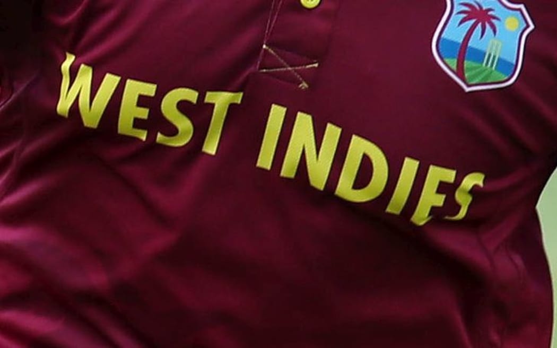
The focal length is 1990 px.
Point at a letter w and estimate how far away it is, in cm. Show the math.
Pixel: (85, 93)
Edges: (66, 53), (100, 119)
Span in the image = sqrt((100 - 66)**2 + (119 - 53)**2) = 74 px
True span ~ 4.5 cm
Depth = focal length * true span / span in the image = 1990 * 4.5 / 74 = 121.0 cm
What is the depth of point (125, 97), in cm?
120.7
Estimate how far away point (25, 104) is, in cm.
125.2
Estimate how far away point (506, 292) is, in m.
1.30
